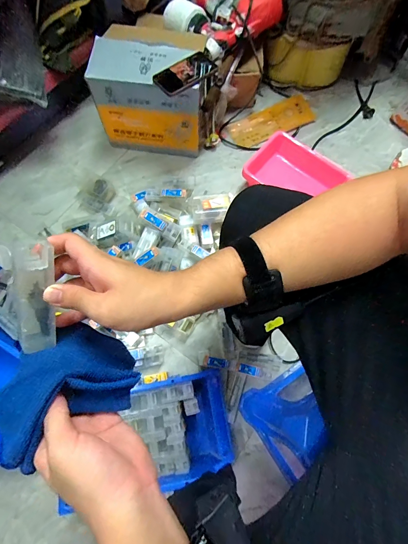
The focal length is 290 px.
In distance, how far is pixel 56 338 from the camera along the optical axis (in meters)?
0.286

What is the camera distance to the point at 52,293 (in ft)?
0.827

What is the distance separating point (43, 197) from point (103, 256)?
2.734 ft

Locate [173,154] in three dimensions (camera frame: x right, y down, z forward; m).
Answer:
(-0.102, -0.388, 0.964)

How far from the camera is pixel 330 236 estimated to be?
0.261 meters

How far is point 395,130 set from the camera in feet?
3.282

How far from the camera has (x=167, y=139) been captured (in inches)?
36.48

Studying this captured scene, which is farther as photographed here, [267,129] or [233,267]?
[267,129]

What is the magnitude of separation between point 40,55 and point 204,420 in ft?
3.416

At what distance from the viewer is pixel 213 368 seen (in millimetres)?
723

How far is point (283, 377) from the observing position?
0.700 metres

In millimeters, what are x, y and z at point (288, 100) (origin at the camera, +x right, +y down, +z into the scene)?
(295, -598, 1017)

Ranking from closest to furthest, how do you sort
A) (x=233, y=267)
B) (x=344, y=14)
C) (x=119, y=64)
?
(x=233, y=267) → (x=119, y=64) → (x=344, y=14)

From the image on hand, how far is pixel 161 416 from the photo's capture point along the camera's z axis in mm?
640

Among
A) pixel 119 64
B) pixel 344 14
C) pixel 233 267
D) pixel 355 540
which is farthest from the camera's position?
pixel 344 14

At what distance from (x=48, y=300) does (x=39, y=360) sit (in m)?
0.059

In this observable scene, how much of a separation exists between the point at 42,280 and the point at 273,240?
0.215 metres

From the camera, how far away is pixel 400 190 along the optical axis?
251mm

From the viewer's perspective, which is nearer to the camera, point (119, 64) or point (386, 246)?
point (386, 246)

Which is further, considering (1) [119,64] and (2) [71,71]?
(2) [71,71]

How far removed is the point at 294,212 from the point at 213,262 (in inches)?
3.80

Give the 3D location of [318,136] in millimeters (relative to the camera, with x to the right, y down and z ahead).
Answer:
(401, -474, 1023)

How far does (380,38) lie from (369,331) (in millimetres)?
1114
